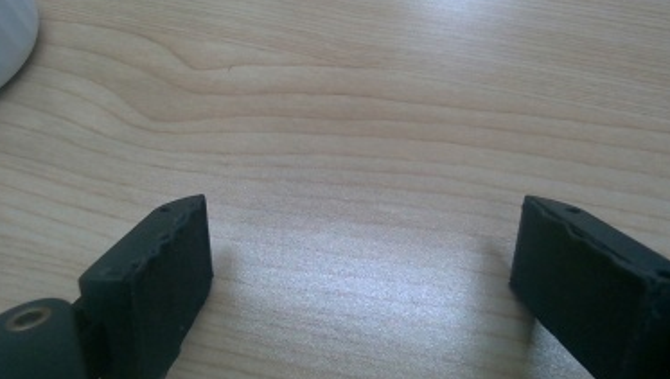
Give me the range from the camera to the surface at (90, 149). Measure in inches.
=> 5
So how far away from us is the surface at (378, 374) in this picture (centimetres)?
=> 9
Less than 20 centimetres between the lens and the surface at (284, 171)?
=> Yes.
